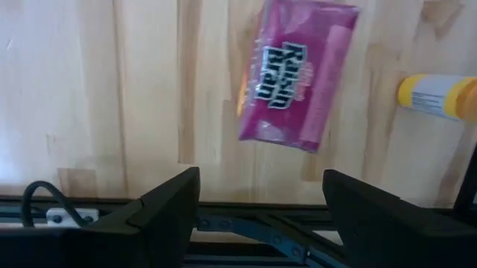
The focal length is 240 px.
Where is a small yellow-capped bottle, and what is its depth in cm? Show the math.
Position in the image: (437, 96)
Endpoints: (436, 116), (439, 74)
Apparent size = sqrt((439 - 436)**2 + (116 - 74)**2) = 42 px
Actual size ~ 3.6 cm
Distance = focal length * actual size / apparent size = 240 * 3.6 / 42 = 20.6 cm
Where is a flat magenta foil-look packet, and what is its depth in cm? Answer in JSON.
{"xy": [297, 73], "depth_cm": 11.0}
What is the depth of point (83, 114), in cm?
23.4
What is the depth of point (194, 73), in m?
0.228
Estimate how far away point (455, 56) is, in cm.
23.3
